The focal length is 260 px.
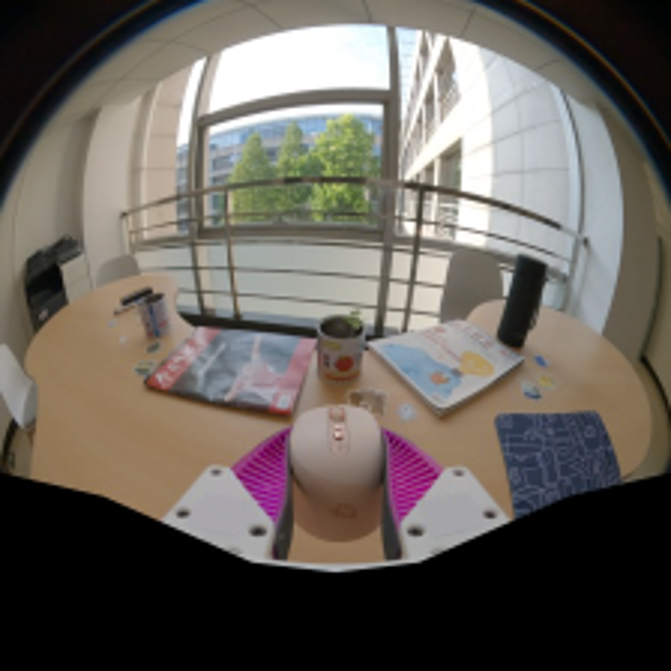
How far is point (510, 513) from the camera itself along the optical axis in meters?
0.194

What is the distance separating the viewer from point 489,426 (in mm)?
323

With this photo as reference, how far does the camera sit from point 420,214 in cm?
139.3

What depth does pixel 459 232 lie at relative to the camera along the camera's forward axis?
4.919ft

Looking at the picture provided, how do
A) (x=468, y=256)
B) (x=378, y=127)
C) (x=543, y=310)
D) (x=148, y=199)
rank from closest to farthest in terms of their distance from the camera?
(x=543, y=310), (x=468, y=256), (x=378, y=127), (x=148, y=199)

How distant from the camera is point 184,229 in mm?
1853

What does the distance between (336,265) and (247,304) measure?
2.656ft

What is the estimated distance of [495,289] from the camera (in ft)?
3.876

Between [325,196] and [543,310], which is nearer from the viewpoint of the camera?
[543,310]

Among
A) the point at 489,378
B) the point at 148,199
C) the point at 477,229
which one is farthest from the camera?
the point at 148,199

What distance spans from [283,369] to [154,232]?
2.430 meters

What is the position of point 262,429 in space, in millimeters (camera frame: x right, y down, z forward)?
(-98, 126, 322)

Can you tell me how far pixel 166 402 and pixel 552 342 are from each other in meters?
0.902

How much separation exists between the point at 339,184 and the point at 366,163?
0.235m

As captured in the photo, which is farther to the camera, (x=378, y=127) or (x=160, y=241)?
(x=160, y=241)

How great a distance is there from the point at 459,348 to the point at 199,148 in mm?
2270

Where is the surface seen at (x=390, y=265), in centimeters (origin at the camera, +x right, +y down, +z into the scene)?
(36.2, -45.8, 166.5)

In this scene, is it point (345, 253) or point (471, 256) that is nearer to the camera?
point (471, 256)

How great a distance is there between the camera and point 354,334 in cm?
39.2

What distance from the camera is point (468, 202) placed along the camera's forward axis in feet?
4.484

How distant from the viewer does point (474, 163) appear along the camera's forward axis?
1530 mm

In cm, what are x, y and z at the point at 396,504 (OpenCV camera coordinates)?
(2.1, 5.8, 7.4)

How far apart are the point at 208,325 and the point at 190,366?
189.0 cm
